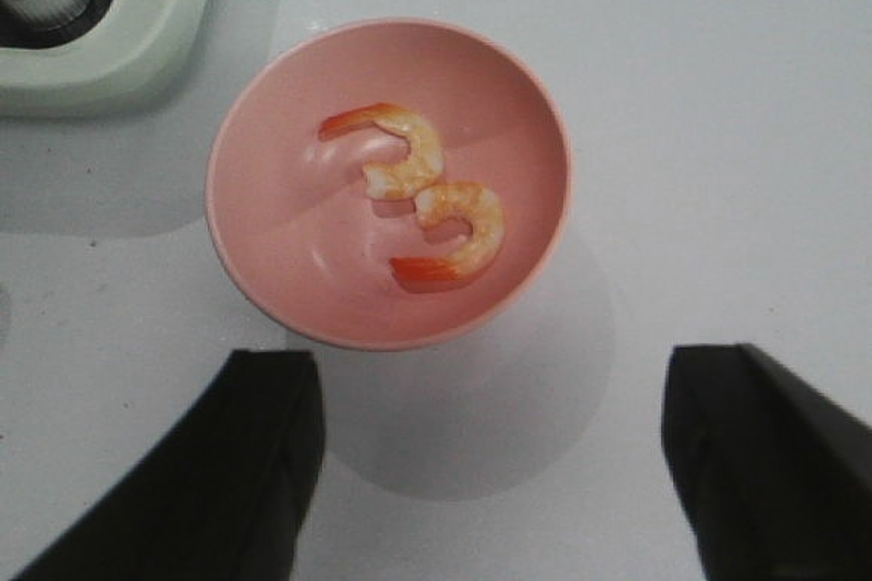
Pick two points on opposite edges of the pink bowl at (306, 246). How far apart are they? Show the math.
Actual size ≈ 13.2 cm
Edges: (207, 185), (570, 185)
Apparent size = 570 − 207 = 363 px
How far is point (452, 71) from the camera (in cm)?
31.2
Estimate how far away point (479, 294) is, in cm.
28.5
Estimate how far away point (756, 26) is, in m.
0.37
